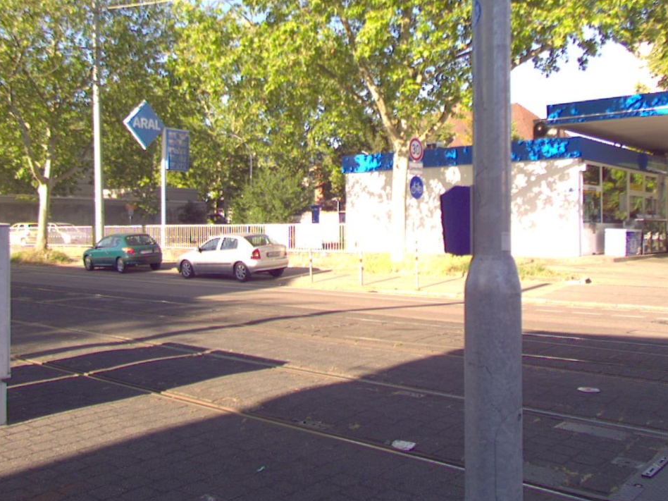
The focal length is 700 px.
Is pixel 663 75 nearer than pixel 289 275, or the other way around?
pixel 289 275

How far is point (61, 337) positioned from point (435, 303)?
8003mm

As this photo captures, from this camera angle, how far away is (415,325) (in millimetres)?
10115

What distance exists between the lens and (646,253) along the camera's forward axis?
2514 centimetres

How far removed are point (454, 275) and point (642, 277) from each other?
479 cm

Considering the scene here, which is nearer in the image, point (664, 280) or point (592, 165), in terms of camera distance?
point (664, 280)

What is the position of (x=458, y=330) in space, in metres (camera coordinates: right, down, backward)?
(1.67, 1.03, -9.62)

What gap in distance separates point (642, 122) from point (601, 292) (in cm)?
957

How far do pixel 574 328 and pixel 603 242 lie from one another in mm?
16084

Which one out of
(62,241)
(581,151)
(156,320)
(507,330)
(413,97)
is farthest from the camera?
(62,241)

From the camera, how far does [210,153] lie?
55.3 metres

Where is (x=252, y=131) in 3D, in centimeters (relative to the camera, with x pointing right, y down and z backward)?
(-639, -909, -5448)

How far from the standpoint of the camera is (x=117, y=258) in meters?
25.5

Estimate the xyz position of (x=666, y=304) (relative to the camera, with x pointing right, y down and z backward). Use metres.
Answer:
(6.55, 1.02, -14.26)

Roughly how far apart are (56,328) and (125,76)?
2846 cm

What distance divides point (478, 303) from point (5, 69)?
79.4ft

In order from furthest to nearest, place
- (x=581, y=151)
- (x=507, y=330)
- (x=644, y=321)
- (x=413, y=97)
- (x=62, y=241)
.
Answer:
(x=62, y=241) → (x=581, y=151) → (x=413, y=97) → (x=644, y=321) → (x=507, y=330)

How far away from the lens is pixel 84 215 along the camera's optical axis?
49.9m

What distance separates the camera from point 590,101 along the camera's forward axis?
73.6 ft

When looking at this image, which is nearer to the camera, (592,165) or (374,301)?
(374,301)

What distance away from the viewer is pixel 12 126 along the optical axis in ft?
111

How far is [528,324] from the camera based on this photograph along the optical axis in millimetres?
10463

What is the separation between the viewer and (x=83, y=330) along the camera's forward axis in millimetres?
9709
